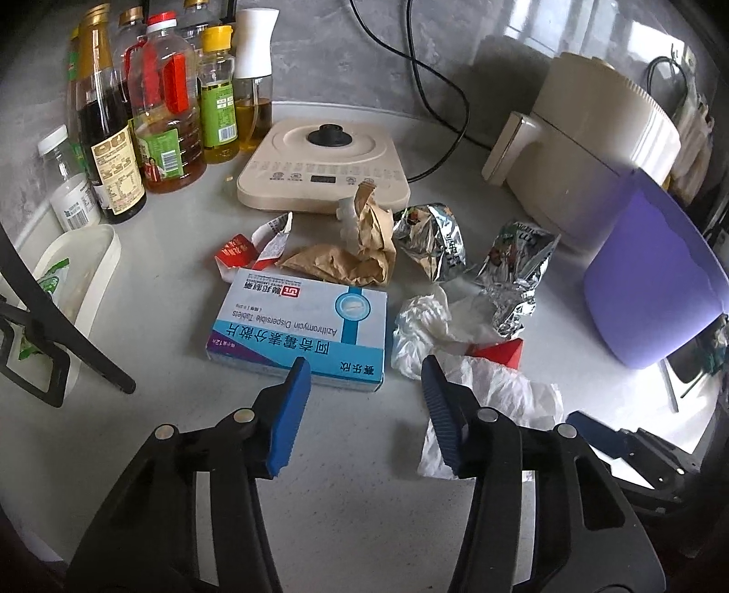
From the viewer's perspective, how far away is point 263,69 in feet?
0.830

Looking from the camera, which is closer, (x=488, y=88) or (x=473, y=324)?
(x=473, y=324)

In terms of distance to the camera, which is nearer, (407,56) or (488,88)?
(407,56)

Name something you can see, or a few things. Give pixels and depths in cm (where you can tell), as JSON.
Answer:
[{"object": "cream induction hob", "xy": [319, 169], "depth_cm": 26.3}, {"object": "torn red-and-white sachet", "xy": [255, 247], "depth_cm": 19.1}, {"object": "cream air fryer", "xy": [592, 151]}, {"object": "blue-and-white tablet box", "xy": [301, 329], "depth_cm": 15.7}, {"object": "purple bin", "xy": [656, 283]}, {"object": "white tub", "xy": [87, 274]}]

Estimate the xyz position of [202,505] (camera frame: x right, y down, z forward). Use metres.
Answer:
(-0.089, 0.117, 0.101)

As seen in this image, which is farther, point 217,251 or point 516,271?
point 217,251

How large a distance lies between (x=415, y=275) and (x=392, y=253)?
3.7cm

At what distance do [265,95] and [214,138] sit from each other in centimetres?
9.1

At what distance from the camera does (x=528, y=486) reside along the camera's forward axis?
131 mm

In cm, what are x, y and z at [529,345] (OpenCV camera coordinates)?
(14.0, 4.4, 20.4)

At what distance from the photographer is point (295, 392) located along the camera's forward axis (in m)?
0.095

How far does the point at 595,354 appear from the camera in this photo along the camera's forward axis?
0.208 m

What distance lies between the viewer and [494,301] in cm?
18.2

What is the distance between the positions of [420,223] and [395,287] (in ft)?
0.175

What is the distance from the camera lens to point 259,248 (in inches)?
7.57

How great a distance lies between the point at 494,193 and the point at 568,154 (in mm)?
132

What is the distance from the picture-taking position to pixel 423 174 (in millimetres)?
316

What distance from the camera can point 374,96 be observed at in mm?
350
